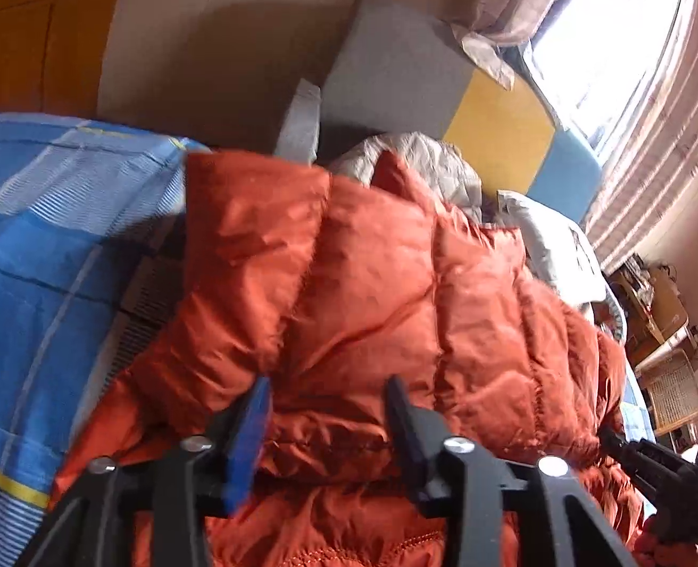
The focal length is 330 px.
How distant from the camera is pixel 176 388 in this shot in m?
0.106

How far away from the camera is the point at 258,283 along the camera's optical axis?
129 mm

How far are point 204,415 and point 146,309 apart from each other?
0.087 metres

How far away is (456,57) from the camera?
75.8 cm

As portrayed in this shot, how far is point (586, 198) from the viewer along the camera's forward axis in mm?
1060

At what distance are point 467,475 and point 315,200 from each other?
0.460ft

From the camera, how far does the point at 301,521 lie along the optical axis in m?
0.101

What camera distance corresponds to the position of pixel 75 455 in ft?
0.271

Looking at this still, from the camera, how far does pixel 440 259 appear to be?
0.168 meters

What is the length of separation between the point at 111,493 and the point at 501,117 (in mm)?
1132

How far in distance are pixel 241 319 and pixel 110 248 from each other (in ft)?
0.402

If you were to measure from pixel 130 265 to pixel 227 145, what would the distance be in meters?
1.173

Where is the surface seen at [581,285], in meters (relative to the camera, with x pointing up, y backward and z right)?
(0.005, -0.765, 0.662)

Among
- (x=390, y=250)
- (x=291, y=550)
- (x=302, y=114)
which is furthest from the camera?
(x=302, y=114)

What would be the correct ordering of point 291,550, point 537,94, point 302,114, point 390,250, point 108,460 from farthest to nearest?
point 537,94
point 302,114
point 390,250
point 291,550
point 108,460

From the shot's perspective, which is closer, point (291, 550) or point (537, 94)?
point (291, 550)

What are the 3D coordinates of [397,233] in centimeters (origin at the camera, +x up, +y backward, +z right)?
(2.6, -16.7, 2.5)

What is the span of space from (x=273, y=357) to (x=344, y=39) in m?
0.903

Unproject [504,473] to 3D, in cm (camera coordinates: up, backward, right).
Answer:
(-4.6, -6.5, 4.0)

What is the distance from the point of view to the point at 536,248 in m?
0.732

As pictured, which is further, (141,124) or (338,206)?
(141,124)

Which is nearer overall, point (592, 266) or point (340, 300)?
point (340, 300)

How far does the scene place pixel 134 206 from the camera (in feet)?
0.645
